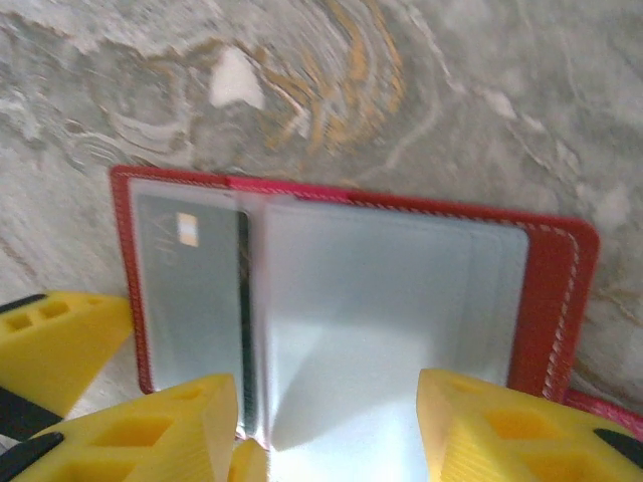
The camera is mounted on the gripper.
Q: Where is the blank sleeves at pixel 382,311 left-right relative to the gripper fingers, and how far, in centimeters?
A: Right: 1.6 cm
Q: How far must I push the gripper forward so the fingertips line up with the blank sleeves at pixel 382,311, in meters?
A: Around 0.022 m
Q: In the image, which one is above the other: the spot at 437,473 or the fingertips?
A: The fingertips
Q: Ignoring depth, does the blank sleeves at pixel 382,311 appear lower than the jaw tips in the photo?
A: No
